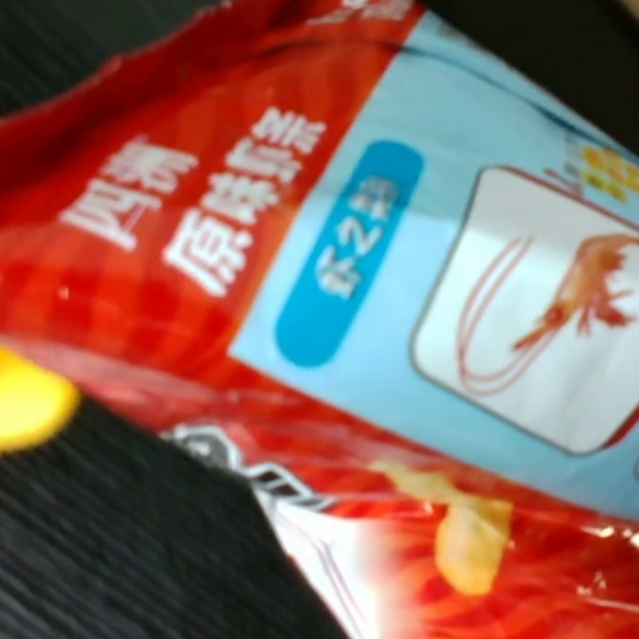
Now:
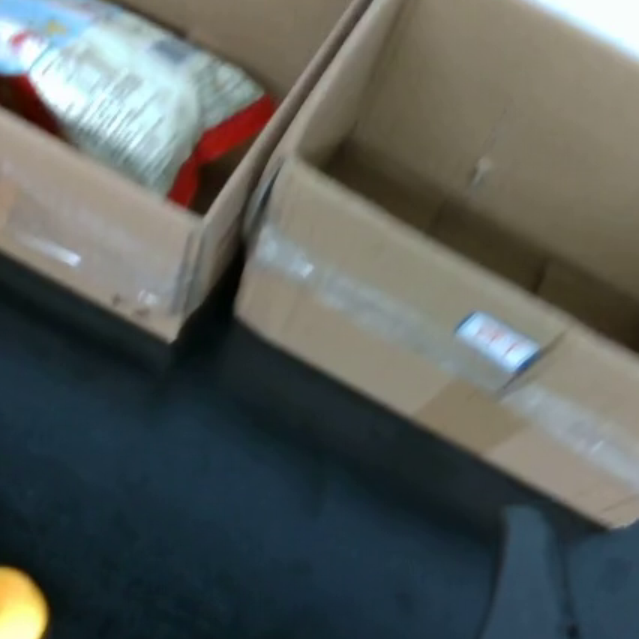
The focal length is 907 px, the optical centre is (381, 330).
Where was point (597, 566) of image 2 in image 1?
out of view
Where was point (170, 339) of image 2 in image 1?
out of view
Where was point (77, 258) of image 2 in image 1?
out of view
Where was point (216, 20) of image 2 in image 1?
out of view
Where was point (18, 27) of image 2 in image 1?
out of view
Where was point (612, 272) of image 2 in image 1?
out of view
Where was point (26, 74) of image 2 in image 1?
out of view
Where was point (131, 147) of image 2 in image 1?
out of view
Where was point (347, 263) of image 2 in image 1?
out of view
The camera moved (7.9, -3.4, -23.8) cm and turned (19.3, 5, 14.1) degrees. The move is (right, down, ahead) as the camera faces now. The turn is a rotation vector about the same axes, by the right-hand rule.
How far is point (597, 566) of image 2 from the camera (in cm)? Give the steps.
In image 1: out of view, so can't triangulate
Estimated depth ≈ 59.5 cm
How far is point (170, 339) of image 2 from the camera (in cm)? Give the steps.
In image 1: out of view, so can't triangulate
Estimated depth ≈ 55.4 cm
